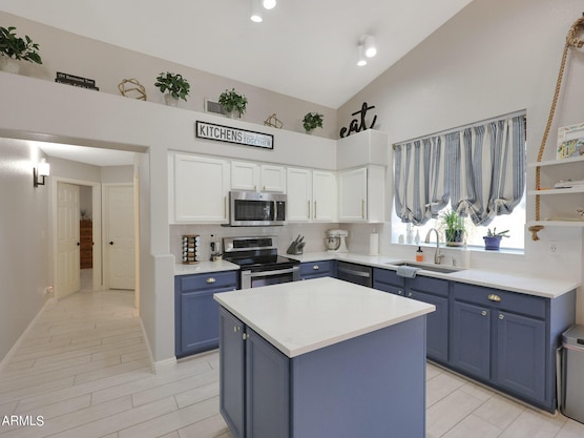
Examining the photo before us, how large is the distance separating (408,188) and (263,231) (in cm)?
203

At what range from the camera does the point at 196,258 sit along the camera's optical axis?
3.55m

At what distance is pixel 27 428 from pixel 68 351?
1.31m

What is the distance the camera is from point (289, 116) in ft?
14.5

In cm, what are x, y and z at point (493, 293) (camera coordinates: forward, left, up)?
(239, -165, -61)

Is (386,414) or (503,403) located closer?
(386,414)

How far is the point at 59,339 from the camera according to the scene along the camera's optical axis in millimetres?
3662

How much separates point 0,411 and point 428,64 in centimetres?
519

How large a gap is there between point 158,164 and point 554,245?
376 cm

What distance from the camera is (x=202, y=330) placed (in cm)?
314

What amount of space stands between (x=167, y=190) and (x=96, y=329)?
7.45ft

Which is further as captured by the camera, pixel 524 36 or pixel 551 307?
pixel 524 36

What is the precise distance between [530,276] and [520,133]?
4.41 feet

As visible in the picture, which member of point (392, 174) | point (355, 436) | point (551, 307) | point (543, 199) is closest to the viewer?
point (355, 436)

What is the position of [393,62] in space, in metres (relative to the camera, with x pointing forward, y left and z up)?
(3.90, -1.35, 2.08)

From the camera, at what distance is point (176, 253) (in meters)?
3.67

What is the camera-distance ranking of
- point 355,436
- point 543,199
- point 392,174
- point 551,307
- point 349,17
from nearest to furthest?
point 355,436 → point 551,307 → point 543,199 → point 349,17 → point 392,174

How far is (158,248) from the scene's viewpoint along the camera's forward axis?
3069 mm

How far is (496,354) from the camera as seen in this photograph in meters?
2.39

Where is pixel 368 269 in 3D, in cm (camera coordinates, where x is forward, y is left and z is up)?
(355, -92, -60)

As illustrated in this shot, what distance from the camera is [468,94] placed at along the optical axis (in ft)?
10.3

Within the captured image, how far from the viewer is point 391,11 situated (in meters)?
3.10

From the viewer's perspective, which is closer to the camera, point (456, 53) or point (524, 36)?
point (524, 36)
